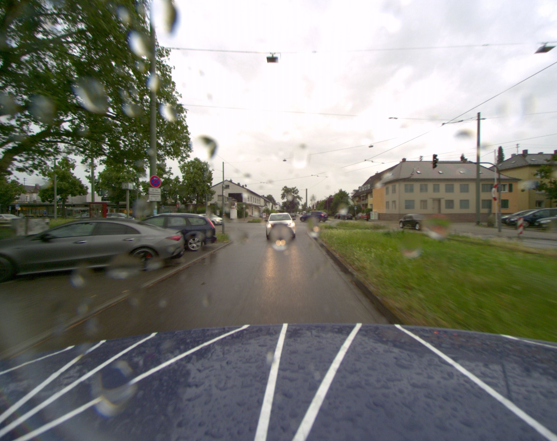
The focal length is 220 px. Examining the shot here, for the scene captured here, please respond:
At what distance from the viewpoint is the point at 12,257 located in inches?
197

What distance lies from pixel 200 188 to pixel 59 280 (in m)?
39.5

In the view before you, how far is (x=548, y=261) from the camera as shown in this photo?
632cm

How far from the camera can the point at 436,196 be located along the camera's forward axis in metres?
34.8

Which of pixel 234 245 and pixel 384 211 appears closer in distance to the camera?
pixel 234 245

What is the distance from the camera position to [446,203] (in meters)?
34.9

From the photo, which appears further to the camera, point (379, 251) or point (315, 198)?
point (315, 198)

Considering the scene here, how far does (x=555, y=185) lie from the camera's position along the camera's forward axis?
33.2 m

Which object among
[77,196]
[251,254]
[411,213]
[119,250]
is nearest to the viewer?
[119,250]

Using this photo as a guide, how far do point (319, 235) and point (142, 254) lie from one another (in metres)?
8.62

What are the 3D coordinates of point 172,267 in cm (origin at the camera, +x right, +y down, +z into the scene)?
(-336, 147, 710)

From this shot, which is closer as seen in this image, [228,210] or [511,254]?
[511,254]

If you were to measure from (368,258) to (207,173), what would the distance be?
44.3 m

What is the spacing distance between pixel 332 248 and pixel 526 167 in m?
53.3

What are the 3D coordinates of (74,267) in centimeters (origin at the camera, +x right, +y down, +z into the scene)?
(-486, 112, 543)

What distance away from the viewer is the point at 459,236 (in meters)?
11.0

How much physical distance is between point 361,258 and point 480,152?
26.6 metres

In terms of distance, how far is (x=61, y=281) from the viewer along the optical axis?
5604 mm

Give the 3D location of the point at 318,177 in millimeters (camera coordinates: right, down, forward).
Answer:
(4503, -4807, 24034)

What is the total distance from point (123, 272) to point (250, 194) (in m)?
52.6

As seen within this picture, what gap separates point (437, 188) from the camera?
34720mm

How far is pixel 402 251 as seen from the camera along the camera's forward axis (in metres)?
6.89

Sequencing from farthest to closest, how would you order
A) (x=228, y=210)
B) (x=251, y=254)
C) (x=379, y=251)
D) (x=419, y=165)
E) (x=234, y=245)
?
(x=228, y=210), (x=419, y=165), (x=234, y=245), (x=251, y=254), (x=379, y=251)
